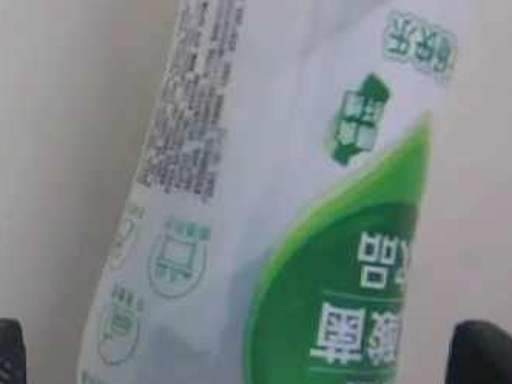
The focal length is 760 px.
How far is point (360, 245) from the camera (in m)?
0.132
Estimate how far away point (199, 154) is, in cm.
13.5
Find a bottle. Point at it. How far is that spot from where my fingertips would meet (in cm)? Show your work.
Where the fingertips would meet: pixel (243, 377), depth ≈ 12.0 cm
Bottle: pixel (282, 212), depth ≈ 12.9 cm
Ahead = object depth - fingertip depth = 12.9 - 12.0 = 0.9 cm
Right of the fingertips ≈ 0.7 cm
Down from the fingertips ≈ -2.6 cm
Straight-line distance = √(ahead² + right² + down²) = √(0.9² + 0.7² + (-2.6)²) = 2.8 cm
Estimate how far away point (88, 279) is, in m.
0.197
